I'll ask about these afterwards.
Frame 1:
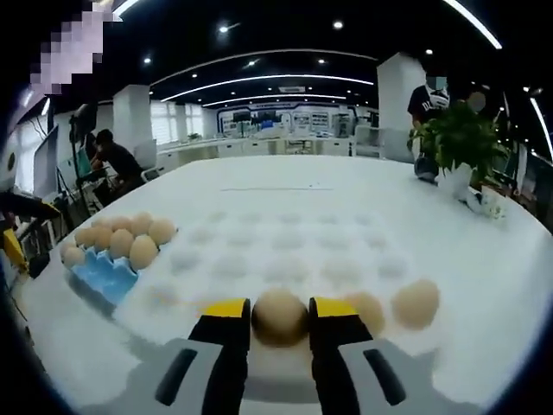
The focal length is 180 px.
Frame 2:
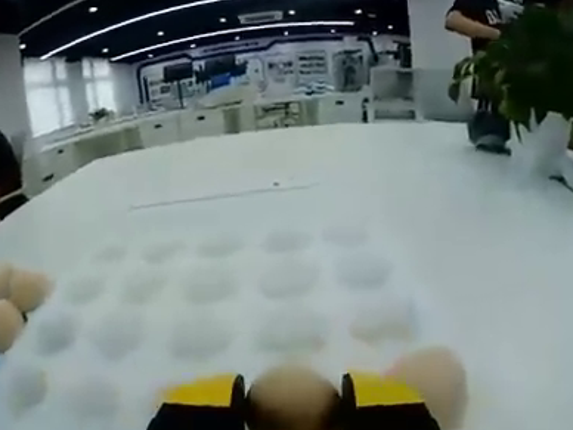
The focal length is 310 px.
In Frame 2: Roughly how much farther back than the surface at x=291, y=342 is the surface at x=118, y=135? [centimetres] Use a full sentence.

From the viewpoint, the surface at x=118, y=135 is farther than the surface at x=291, y=342 by approximately 307.6 centimetres.

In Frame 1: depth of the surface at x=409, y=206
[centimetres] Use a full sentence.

The camera sees the surface at x=409, y=206 at a depth of 34.5 centimetres.

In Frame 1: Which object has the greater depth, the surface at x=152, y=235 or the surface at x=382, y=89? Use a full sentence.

When the surface at x=152, y=235 and the surface at x=382, y=89 are compared by camera distance, the farther is the surface at x=382, y=89.

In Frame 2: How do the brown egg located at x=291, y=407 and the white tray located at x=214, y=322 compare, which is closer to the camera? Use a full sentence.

Of the brown egg located at x=291, y=407 and the white tray located at x=214, y=322, the camera is closer to the brown egg.

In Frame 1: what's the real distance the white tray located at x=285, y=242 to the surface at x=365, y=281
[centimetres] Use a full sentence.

Going straight from the white tray located at x=285, y=242 to the surface at x=365, y=281 covers 10.1 centimetres.

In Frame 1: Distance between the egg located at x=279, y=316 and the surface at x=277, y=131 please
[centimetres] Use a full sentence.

A string stretched from the egg located at x=279, y=316 to the surface at x=277, y=131 would measure 293.5 centimetres.

